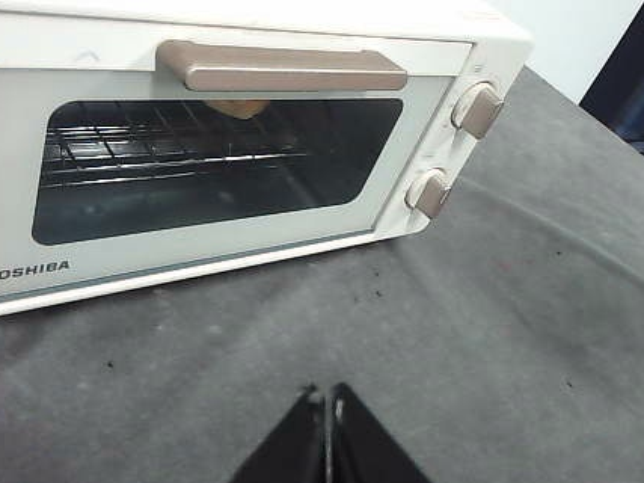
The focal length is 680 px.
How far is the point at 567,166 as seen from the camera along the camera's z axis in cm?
86.7

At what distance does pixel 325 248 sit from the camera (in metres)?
0.508

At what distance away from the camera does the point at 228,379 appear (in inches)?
16.43

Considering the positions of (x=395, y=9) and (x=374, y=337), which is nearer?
(x=395, y=9)

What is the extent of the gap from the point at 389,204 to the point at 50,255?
25.0 centimetres

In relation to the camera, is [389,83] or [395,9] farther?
[395,9]

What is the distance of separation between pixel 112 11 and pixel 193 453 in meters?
0.228

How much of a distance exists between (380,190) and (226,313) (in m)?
0.141

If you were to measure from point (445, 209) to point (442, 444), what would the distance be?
28.9 cm

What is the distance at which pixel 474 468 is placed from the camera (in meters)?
0.438

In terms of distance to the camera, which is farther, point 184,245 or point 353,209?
point 353,209

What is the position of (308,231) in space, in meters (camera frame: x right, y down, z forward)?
(-0.010, -0.007, 0.481)

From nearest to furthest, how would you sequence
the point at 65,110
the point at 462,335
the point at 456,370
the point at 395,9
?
the point at 65,110
the point at 395,9
the point at 456,370
the point at 462,335

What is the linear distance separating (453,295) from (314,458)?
487mm

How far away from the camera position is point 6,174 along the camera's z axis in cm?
30.6

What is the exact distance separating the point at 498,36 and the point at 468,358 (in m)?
0.232

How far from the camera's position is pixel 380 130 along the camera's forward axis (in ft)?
1.460

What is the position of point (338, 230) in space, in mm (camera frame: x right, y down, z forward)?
(12, -8, 504)

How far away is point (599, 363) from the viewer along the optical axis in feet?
1.891

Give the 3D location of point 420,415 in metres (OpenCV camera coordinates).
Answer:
(0.065, 0.116, 0.454)

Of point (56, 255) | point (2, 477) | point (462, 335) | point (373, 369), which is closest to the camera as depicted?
point (2, 477)

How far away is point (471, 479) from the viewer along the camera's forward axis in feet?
1.412

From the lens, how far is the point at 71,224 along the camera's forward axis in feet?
1.149
